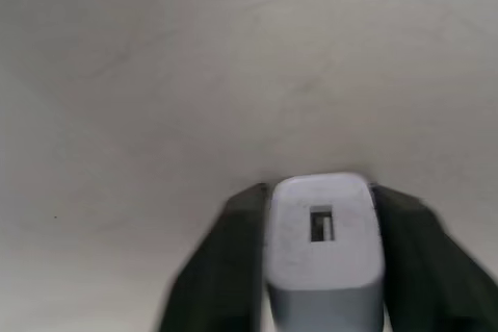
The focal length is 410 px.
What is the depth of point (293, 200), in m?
0.10
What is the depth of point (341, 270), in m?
0.08
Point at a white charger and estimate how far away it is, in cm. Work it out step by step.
Position in the image: (322, 254)
Edge pixels: (270, 294), (382, 293)
Apparent size = √((382 − 270)² + (294 − 293)²) = 112 px
Real size ≈ 2.2 cm
Distance = focal length × real size / apparent size = 410 × 2.2 / 112 = 8.1 cm
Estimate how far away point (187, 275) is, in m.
0.07
